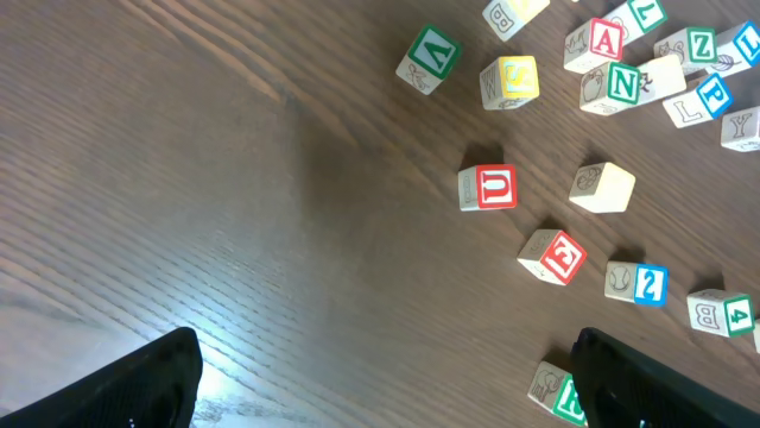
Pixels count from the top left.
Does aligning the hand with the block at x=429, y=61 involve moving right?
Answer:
yes
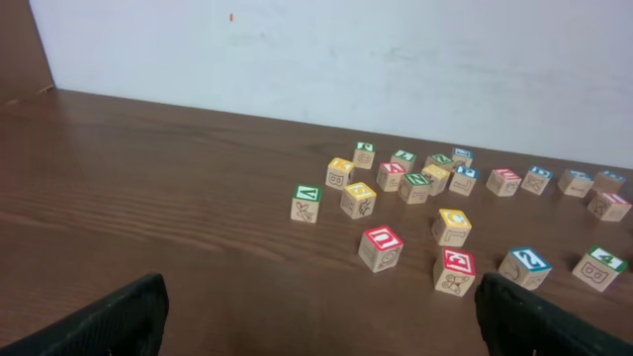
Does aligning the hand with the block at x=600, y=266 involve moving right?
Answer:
yes
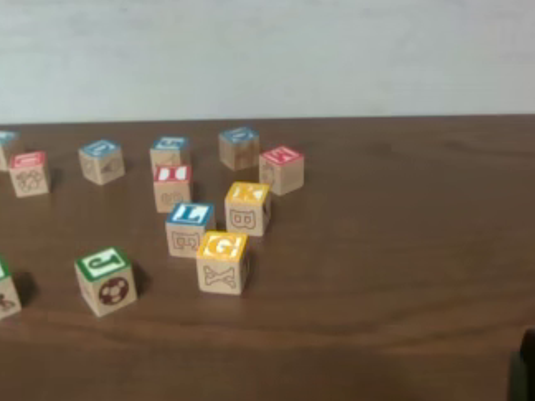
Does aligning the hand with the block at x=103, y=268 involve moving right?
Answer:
no
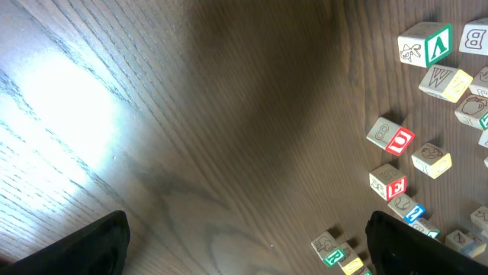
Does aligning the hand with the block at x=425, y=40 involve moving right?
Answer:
yes
